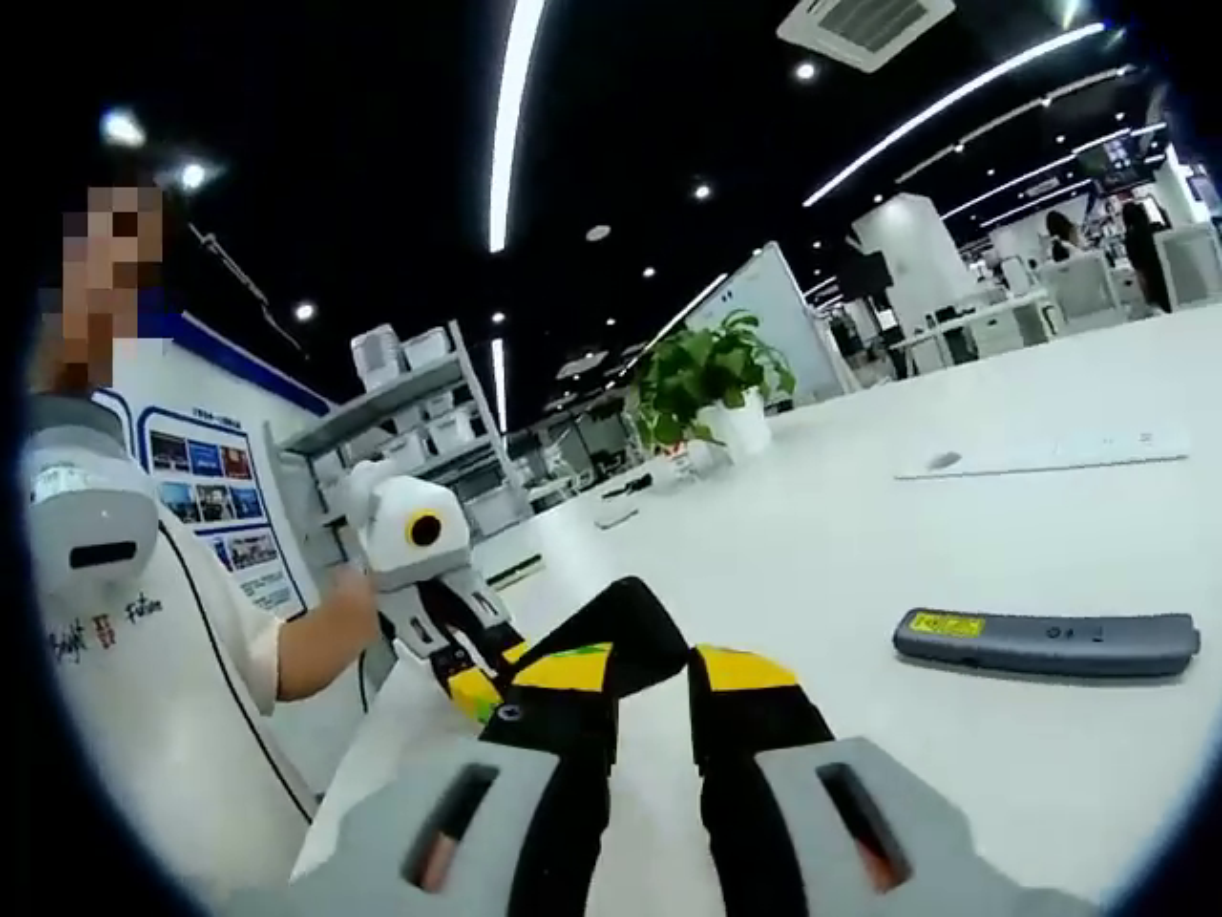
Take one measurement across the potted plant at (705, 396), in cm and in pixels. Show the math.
Actual span ≈ 33.8 cm
Edges: (637, 422), (787, 367)
Span in the image = √((787 − 637)² + (422 − 367)²) = 160 px
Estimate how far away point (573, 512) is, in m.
1.182
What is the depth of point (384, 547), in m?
0.211
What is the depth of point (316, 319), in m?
2.329
